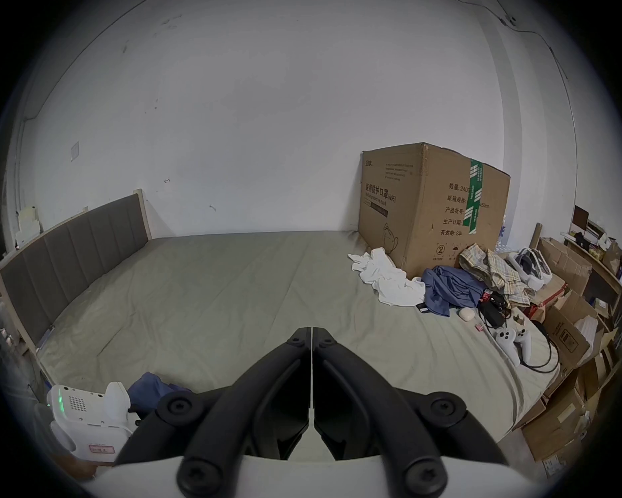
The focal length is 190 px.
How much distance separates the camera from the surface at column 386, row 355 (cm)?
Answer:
37.5 cm.
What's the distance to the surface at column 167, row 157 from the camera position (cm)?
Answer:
91.6 cm.
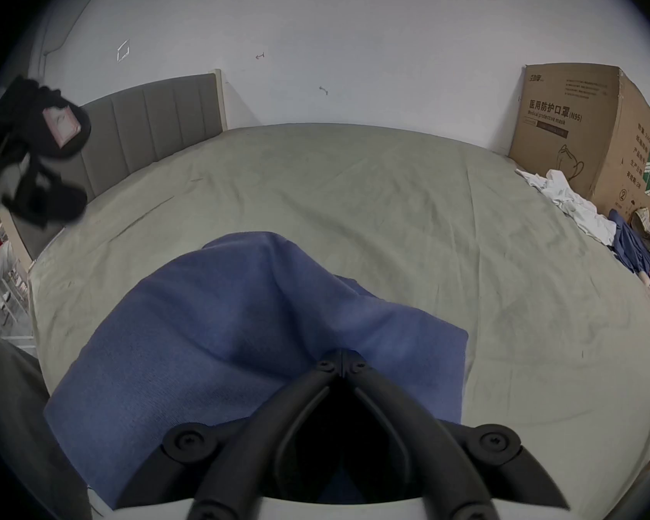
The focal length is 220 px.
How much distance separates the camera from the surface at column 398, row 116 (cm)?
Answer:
82.5 cm.
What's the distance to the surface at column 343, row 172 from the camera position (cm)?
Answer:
35.4 cm.
